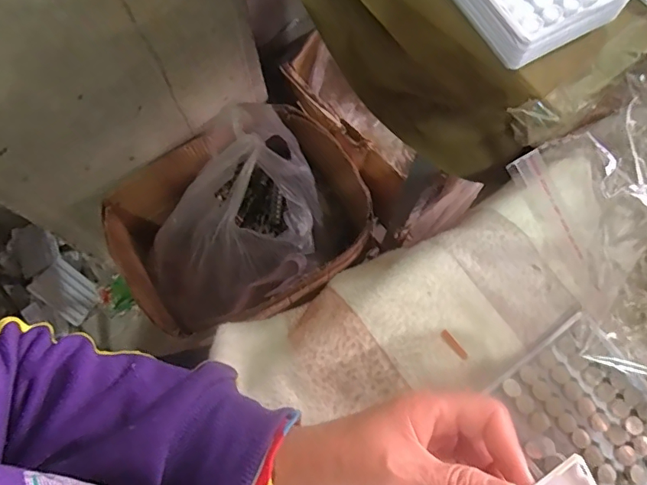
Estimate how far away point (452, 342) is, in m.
0.32
